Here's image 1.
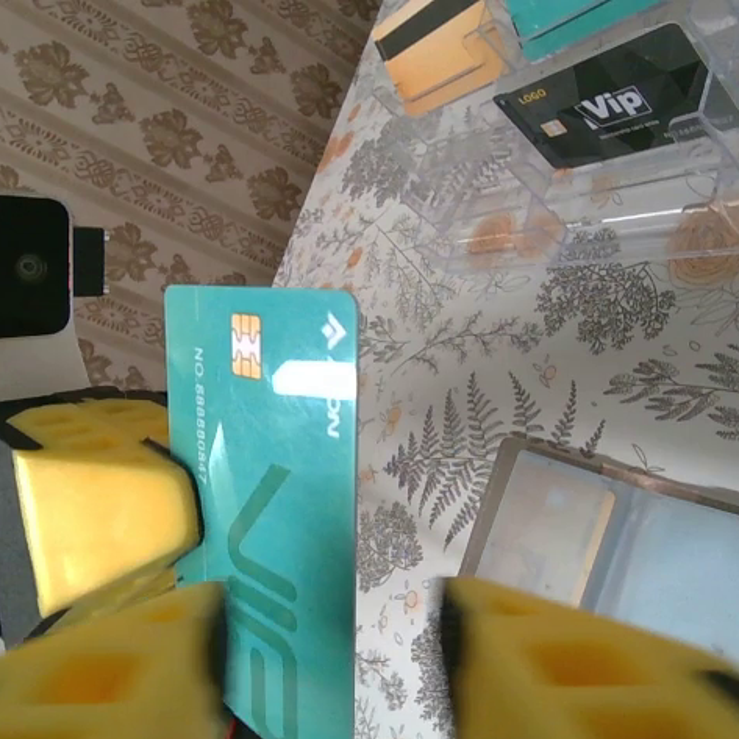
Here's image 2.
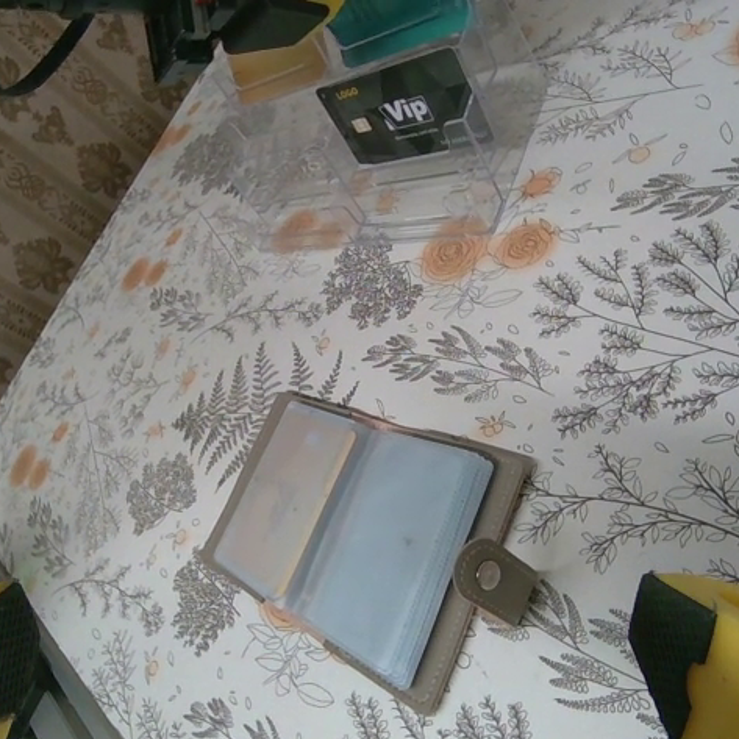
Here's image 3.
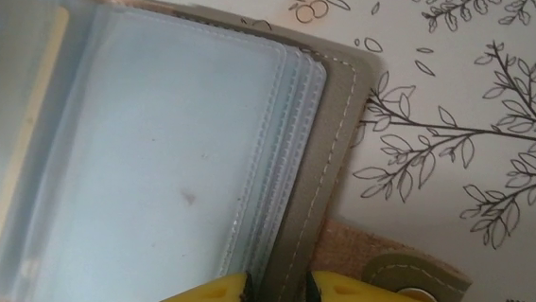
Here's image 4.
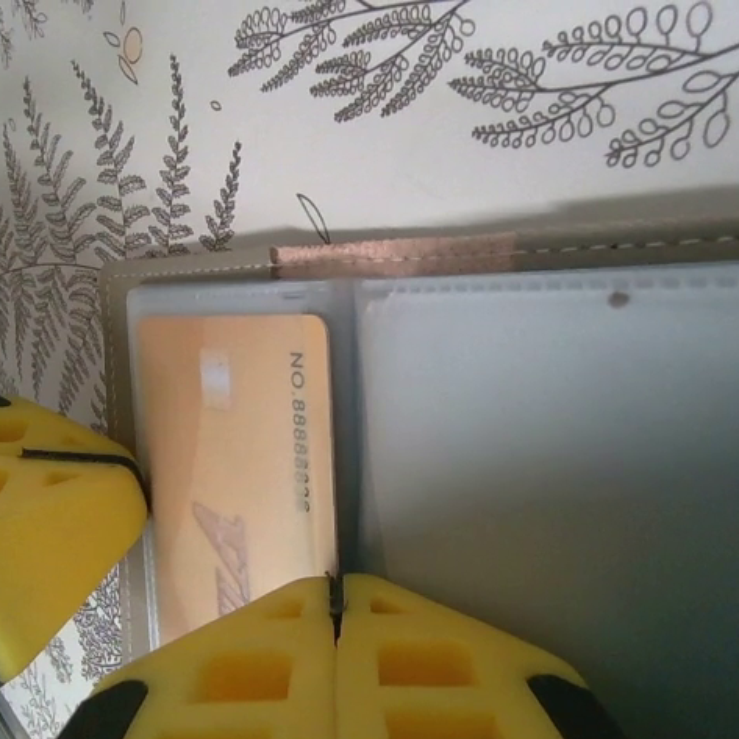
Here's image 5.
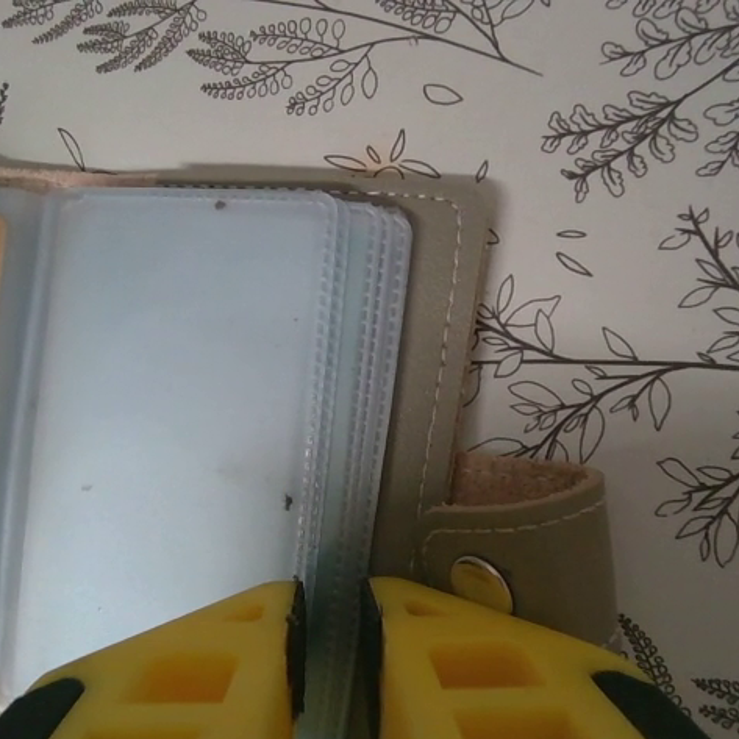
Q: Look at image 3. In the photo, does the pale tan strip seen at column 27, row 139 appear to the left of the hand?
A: Yes
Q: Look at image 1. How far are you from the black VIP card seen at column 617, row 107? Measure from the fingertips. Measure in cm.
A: Around 25.3 cm
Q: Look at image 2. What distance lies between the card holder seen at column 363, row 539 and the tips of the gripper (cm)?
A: Around 18.0 cm
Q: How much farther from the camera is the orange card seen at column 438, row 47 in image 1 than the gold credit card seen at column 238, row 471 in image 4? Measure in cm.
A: 22.0 cm
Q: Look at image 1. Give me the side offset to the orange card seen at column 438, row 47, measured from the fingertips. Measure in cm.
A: 6.1 cm right
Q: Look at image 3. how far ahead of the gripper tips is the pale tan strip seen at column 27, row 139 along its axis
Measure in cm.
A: Around 2.9 cm
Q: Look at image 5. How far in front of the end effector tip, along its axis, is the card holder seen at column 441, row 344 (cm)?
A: Around 1.6 cm
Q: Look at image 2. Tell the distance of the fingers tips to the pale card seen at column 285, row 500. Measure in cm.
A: Around 21.7 cm
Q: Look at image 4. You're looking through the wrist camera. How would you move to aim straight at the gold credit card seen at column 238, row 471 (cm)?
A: 1.7 cm left / 0.9 cm up
